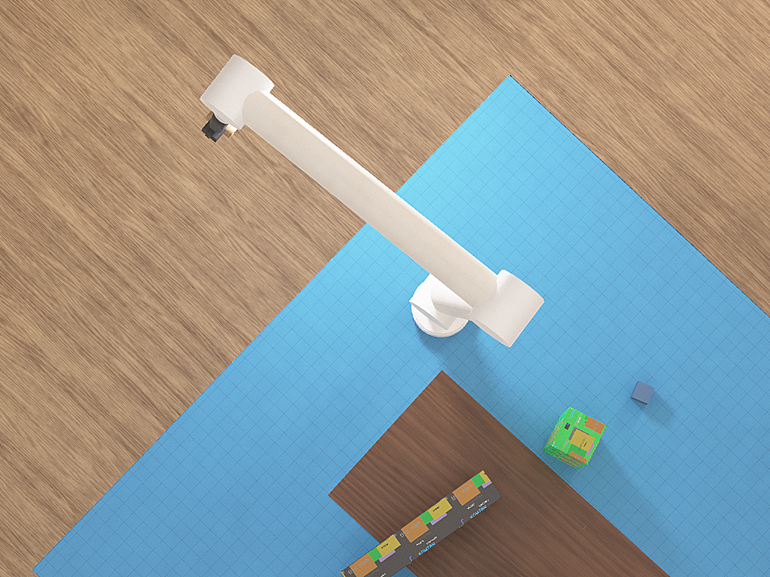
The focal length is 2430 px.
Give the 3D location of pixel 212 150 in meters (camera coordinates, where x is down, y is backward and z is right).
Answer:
(-0.286, -5.027, -0.357)

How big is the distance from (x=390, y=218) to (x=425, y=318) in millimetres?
566

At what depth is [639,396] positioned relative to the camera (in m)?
4.152

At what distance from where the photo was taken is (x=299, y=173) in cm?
502.2

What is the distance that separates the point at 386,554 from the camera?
13.036ft

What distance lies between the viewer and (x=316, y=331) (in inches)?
165.17

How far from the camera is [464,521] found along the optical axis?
13.056 feet

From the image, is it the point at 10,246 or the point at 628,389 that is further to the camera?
the point at 10,246

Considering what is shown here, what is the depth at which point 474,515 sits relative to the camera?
13.059ft

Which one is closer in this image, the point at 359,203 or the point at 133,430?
the point at 359,203

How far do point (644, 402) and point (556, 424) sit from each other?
156 mm

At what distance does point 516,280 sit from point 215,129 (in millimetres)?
599

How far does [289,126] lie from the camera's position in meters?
3.661

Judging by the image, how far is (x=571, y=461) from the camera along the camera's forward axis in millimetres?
4064

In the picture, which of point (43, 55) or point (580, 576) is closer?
point (580, 576)

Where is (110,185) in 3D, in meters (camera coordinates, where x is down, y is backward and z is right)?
(-0.212, -5.019, -0.567)

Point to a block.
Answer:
(642, 393)

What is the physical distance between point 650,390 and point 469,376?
1.017 feet
